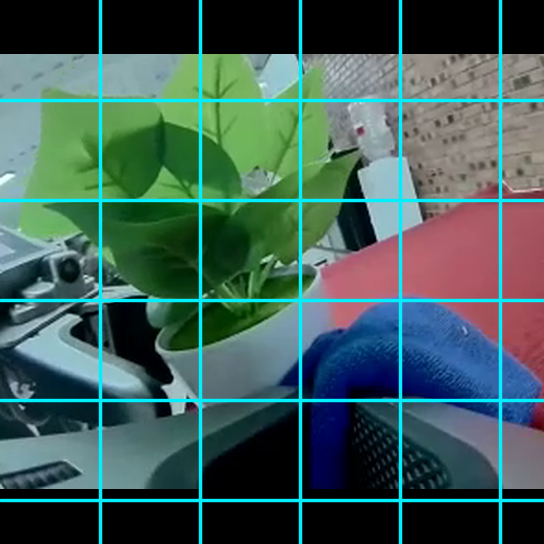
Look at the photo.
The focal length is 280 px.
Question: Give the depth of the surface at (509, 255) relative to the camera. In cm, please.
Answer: 27.6 centimetres

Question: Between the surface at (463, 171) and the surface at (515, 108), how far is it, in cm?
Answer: 65.3 centimetres

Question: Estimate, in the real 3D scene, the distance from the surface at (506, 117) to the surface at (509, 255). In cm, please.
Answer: 171.3 centimetres

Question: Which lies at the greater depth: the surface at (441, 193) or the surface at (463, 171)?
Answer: The surface at (441, 193)

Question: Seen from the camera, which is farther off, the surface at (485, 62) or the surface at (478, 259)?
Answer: The surface at (485, 62)

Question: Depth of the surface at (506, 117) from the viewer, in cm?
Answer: 118.1 centimetres

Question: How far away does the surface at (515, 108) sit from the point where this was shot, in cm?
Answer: 108.9 centimetres

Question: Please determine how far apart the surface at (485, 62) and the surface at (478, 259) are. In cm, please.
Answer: 182.4 centimetres

